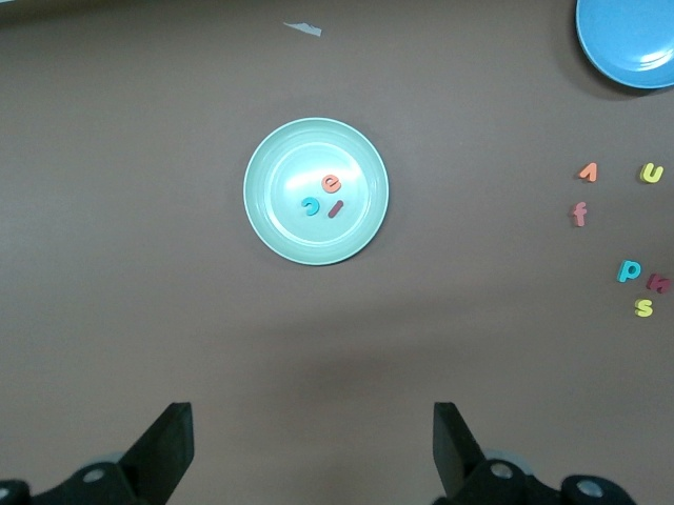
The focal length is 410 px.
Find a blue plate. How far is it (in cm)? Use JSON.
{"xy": [607, 47], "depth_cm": 53.5}
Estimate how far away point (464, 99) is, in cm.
55.5
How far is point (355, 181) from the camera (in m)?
0.56
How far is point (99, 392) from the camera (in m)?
0.61
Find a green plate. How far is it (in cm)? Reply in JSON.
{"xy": [283, 223], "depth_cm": 57.1}
